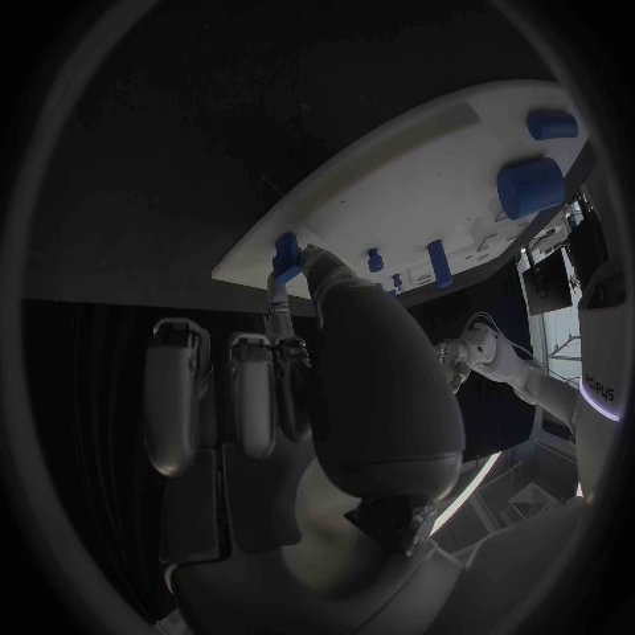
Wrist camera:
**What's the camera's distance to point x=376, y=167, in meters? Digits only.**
0.073

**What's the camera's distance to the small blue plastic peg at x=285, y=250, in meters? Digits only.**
0.128

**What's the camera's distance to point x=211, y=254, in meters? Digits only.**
0.138

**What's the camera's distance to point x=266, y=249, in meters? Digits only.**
0.144

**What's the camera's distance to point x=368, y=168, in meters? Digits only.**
0.075

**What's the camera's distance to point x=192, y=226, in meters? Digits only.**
0.103

